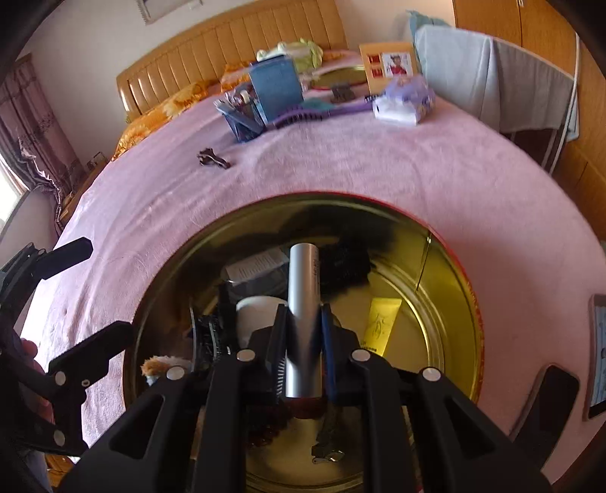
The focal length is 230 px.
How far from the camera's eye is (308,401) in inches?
5.13

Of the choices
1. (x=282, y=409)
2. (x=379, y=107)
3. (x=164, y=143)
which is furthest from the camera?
(x=164, y=143)

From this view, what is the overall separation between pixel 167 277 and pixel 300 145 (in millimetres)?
336

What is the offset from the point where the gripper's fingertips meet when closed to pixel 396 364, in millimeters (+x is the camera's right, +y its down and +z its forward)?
(74, 55, 36)

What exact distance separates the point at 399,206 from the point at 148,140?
1284 millimetres

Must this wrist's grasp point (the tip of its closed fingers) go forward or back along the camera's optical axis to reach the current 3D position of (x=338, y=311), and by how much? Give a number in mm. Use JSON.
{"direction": "forward", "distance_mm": 82}

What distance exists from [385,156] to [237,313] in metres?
0.312

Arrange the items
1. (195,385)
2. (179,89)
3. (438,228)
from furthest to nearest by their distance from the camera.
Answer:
(179,89)
(438,228)
(195,385)

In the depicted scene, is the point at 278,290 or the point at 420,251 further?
the point at 278,290

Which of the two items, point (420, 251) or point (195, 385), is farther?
point (420, 251)

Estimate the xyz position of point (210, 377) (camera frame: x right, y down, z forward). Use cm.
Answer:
(-3.4, 4.5, 7.0)

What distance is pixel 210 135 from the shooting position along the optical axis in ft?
1.939

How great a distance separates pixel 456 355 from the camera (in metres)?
0.125

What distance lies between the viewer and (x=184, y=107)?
101.8 centimetres

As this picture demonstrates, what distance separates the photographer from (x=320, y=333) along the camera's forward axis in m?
0.111

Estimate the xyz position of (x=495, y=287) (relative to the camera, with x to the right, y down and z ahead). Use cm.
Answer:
(18.0, 3.3, 16.4)

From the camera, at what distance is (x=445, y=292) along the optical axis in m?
0.150

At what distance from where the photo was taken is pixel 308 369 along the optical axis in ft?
0.332

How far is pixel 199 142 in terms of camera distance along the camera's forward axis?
58.0 centimetres

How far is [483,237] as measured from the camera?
198mm

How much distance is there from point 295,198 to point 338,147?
0.742ft

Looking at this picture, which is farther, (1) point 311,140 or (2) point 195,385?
(1) point 311,140

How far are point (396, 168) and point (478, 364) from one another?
0.938 feet

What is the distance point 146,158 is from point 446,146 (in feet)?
3.103

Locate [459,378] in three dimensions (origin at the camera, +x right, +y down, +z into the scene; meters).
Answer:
(0.099, 0.080, 0.109)

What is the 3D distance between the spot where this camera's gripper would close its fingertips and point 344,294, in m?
0.099

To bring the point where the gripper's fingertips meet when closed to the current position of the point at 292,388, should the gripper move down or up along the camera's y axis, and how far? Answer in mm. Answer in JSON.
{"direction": "down", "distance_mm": 28}
